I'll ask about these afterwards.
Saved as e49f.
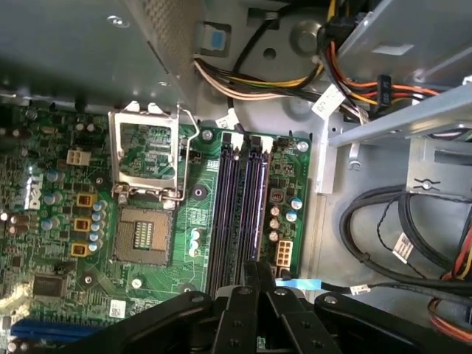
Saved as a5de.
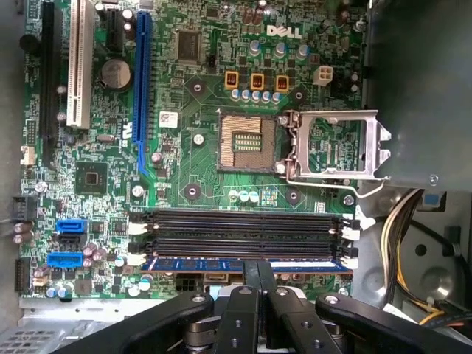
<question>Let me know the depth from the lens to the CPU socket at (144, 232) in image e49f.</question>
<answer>Approx. 21.7 cm.</answer>
